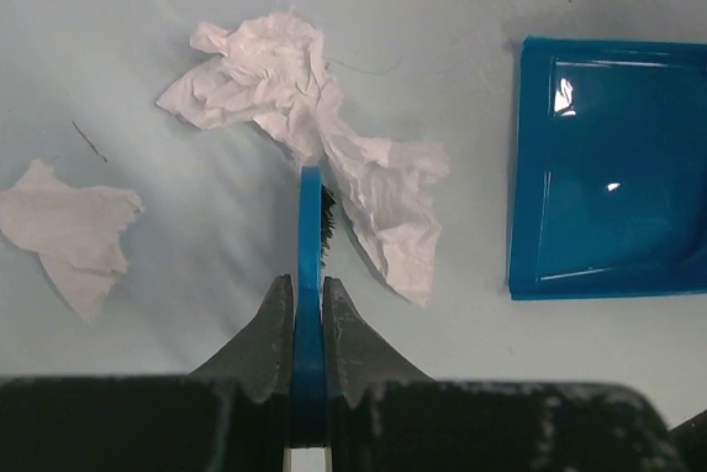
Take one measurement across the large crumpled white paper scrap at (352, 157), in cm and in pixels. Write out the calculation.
Actual span ≈ 15.3 cm
Endpoints: (193, 33), (440, 225)
Apparent span = √((440 - 193)² + (225 - 33)²) = 313 px
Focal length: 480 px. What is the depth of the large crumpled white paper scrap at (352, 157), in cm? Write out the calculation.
Depth = focal length · actual span / apparent span = 480 · 15.3 / 313 = 23.5 cm
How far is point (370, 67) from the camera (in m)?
0.231
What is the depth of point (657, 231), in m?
0.247
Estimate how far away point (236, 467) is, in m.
0.043
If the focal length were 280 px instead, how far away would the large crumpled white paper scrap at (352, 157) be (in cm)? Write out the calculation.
Depth = focal length · actual span / apparent span = 280 · 15.3 / 313 = 13.7 cm
